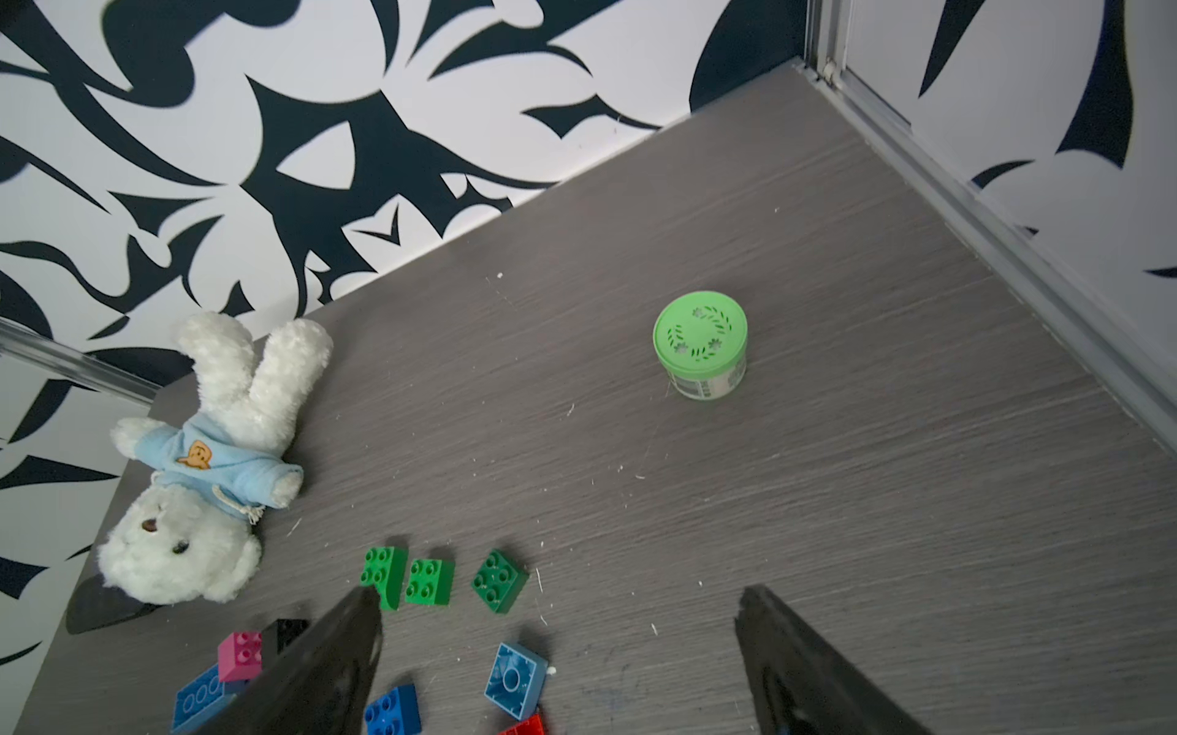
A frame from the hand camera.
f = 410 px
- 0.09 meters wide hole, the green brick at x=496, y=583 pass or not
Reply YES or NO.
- YES
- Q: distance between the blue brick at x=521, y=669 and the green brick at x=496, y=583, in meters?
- Estimated: 0.058 meters.
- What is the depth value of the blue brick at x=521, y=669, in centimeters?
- Approximately 28.1 centimeters.
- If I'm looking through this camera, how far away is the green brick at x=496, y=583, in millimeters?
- Depth: 319 millimeters.
